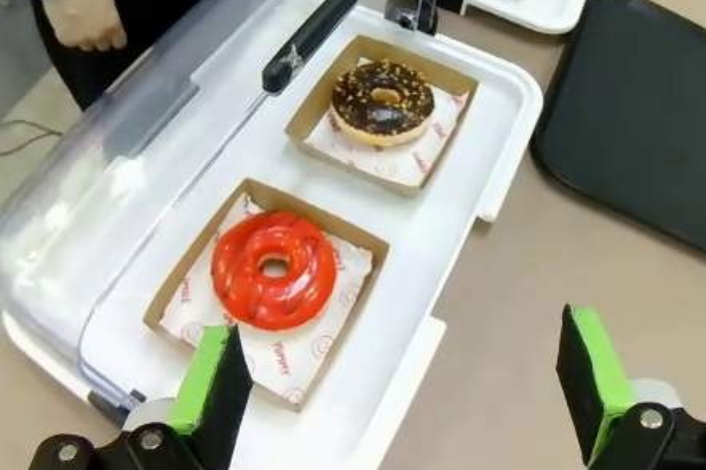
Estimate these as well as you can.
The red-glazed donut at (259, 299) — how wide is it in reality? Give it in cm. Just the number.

9.1

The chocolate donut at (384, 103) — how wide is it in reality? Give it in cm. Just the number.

9.2

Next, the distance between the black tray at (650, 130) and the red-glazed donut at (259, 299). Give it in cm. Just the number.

43.6

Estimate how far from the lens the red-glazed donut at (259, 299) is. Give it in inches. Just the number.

15.6

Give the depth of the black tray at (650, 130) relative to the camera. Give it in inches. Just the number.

22.2

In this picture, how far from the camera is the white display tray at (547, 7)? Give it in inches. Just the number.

25.7

